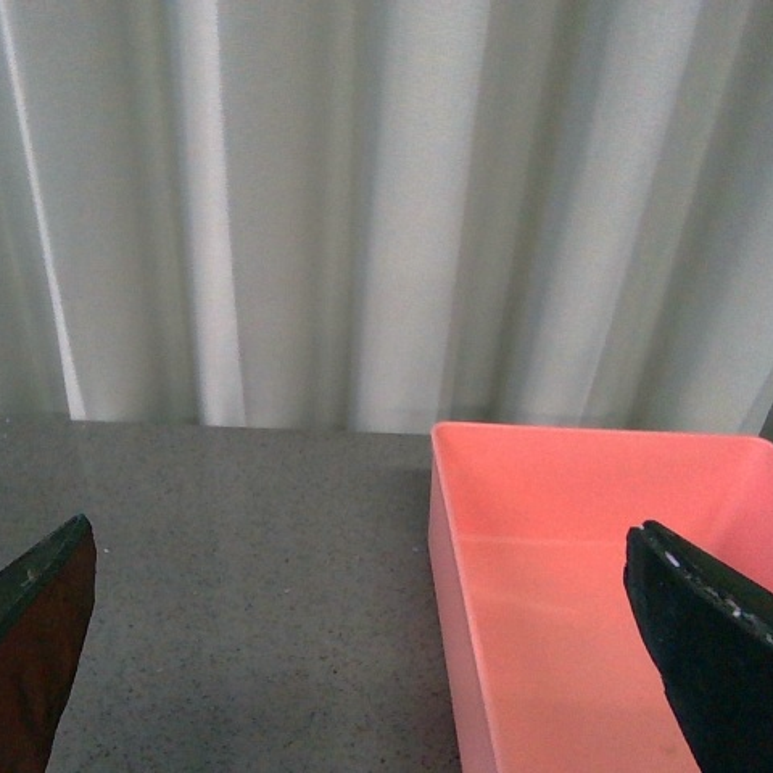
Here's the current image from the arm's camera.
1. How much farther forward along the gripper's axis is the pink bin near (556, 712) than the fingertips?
About 0.169 m, forward only.
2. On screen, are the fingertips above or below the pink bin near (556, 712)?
In the frame, the fingertips are above the pink bin near (556, 712).
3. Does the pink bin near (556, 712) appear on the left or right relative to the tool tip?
Going by the photo, right.
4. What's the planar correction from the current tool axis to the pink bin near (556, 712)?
Move 0.154 m to the right and 0.302 m down.
